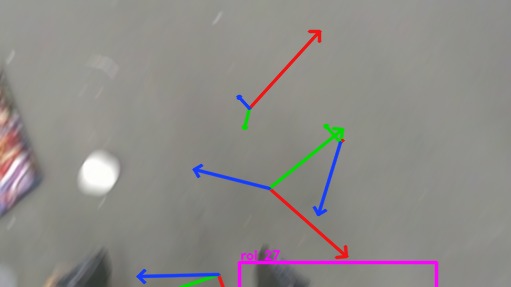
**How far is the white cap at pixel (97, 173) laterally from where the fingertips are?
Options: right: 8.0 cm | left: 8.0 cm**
left: 8.0 cm

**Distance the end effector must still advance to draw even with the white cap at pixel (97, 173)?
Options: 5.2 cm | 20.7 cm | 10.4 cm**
20.7 cm

